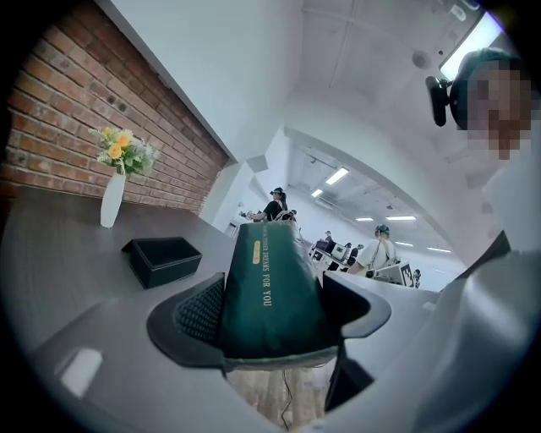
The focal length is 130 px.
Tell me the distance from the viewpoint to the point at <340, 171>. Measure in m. 2.721 meters, roughly.
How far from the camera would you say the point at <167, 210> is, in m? Approximately 0.768 meters.
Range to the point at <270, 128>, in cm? It's roughly 122.6 centimeters from the lens.
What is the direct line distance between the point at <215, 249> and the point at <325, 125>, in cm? Roughly 170.9 centimeters in a straight line.
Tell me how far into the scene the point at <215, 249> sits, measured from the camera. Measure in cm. Estimated at 67.8 centimeters.
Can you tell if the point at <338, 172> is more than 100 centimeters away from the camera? Yes.
